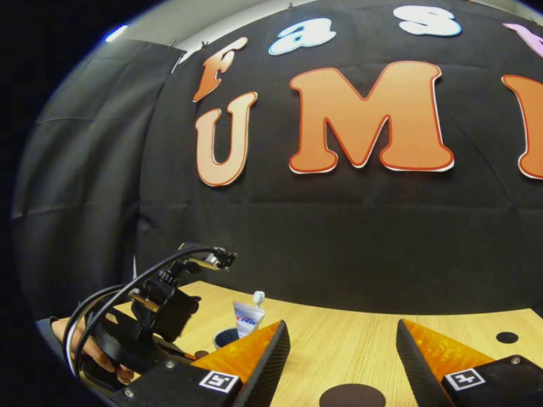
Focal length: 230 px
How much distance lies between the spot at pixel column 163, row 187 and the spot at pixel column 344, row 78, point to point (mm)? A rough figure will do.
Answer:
810 mm
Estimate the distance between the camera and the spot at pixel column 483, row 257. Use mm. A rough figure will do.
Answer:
290 mm
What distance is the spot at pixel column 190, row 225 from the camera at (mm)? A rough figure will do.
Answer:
846 mm
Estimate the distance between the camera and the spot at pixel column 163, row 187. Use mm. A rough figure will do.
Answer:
896 mm
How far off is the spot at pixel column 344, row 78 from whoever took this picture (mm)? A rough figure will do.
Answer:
459 mm
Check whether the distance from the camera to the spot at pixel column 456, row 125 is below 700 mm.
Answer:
Yes
